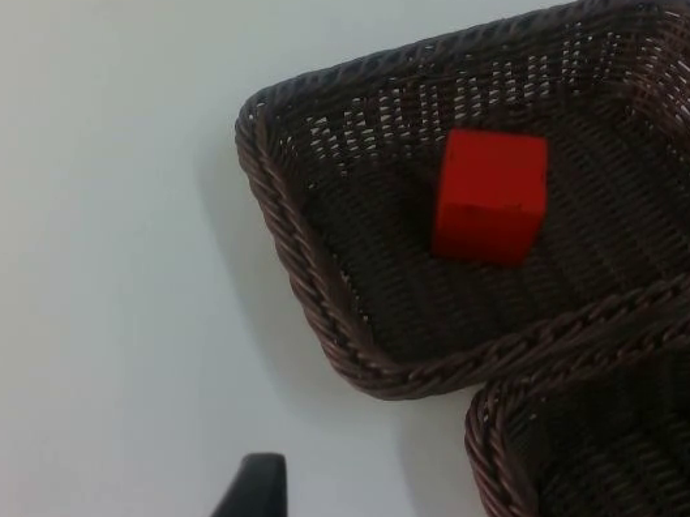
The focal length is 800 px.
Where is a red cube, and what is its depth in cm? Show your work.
Position in the image: (492, 180)
Opposite edges: (484, 261), (500, 133)
Span in the image = sqrt((500 - 484)^2 + (261 - 133)^2) = 129 px
Actual span ≈ 6.8 cm
Depth = focal length * actual span / span in the image = 800 * 6.8 / 129 = 42.2 cm
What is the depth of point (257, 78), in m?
0.524
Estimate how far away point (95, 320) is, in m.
0.435
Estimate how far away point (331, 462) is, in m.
0.398
